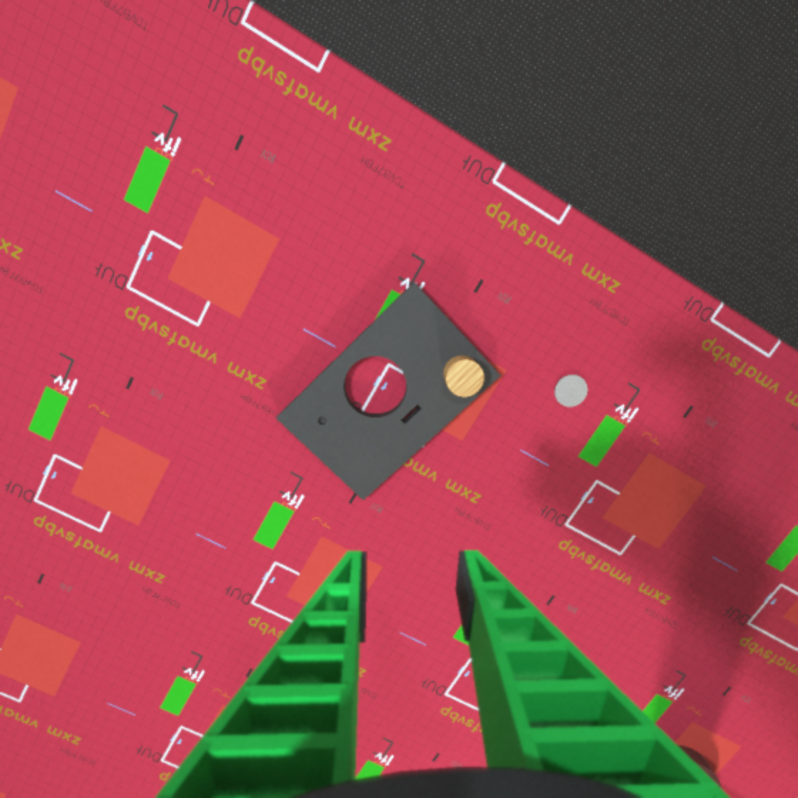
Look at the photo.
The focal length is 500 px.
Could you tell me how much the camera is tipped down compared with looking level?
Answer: 76 degrees
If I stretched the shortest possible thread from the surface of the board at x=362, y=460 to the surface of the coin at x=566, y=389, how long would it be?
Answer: 5 centimetres
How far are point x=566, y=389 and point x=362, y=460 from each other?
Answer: 17 centimetres
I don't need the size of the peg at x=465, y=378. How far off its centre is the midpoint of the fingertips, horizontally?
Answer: 5 centimetres
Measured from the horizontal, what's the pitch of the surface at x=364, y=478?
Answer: 0 degrees
